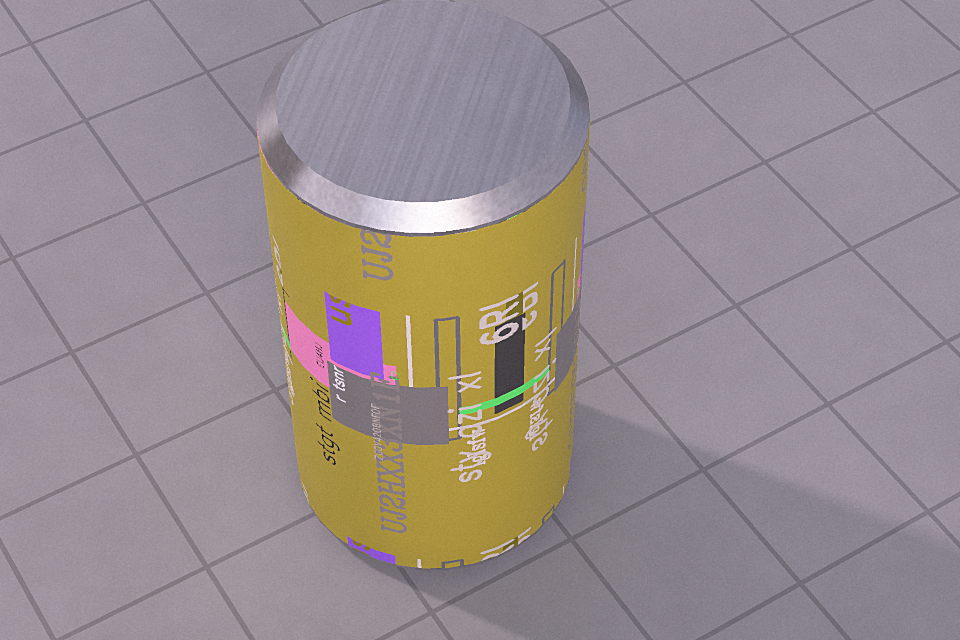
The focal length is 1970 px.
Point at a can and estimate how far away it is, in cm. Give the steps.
Position in the image: (428, 275)
Endpoints: (276, 285), (581, 285)
Size in pixels = 581 - 276 = 305 px
Actual size: about 6.4 cm
Depth = focal length * actual size / size in pixels = 1970 * 6.4 / 305 = 41.3 cm
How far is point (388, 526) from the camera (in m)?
0.444
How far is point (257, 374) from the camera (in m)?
0.498
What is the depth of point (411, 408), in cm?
40.9
